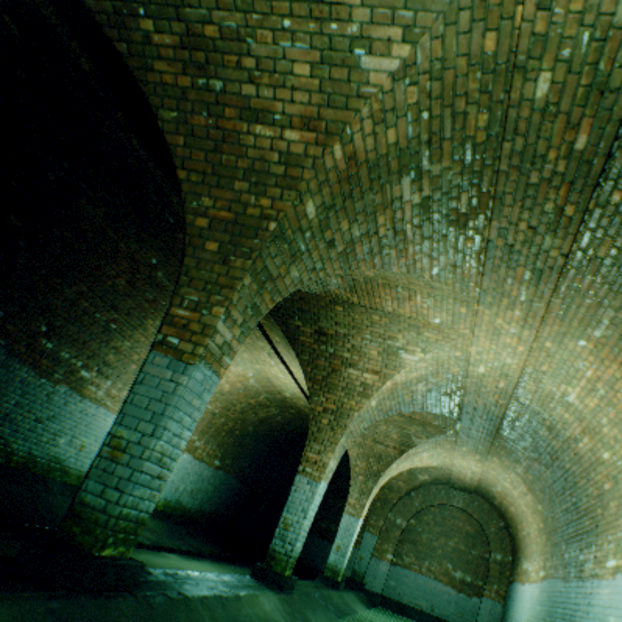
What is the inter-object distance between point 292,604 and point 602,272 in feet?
20.8

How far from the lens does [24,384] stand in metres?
8.79

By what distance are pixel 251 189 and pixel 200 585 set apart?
13.9 ft

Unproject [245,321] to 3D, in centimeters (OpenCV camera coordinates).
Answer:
(-58, 13, 470)

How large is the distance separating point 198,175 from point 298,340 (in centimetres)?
456

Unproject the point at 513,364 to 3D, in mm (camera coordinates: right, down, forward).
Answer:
(3063, 817, 7221)

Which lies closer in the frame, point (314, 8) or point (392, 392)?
point (314, 8)

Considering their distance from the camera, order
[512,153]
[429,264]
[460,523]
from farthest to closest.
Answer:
[460,523] → [429,264] → [512,153]

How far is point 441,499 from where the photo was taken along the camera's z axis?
16657 mm

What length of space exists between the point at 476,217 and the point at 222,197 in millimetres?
2502

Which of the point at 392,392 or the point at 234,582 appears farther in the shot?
the point at 392,392

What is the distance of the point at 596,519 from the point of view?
23.7 feet

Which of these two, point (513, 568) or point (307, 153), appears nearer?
point (307, 153)

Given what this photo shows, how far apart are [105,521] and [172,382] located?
45.4 inches

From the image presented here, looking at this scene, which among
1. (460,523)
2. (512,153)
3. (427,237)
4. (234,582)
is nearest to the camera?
(512,153)

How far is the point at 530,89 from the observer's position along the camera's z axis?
3702 millimetres

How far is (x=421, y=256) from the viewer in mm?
5698

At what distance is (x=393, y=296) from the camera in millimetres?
7202

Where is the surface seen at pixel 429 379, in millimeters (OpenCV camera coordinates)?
(2152, 1265, 8742)

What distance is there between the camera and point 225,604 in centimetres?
510

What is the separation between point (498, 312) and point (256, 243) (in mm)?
3410

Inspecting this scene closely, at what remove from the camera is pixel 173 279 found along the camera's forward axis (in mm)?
9576

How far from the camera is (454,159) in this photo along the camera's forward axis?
4.54m
